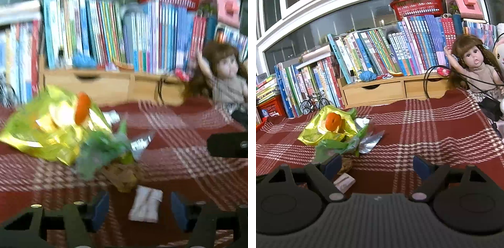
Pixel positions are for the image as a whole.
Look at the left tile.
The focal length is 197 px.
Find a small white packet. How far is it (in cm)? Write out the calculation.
Position in the image: (146, 206)
Edges: (133, 202), (159, 207)
Size in pixels = sqrt((159 - 133)^2 + (207 - 202)^2) = 26 px
Actual size ≈ 2.6 cm
Depth = focal length * actual size / size in pixels = 197 * 2.6 / 26 = 19.7 cm
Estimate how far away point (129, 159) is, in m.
0.25
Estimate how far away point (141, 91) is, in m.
0.54
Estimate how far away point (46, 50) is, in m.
0.43
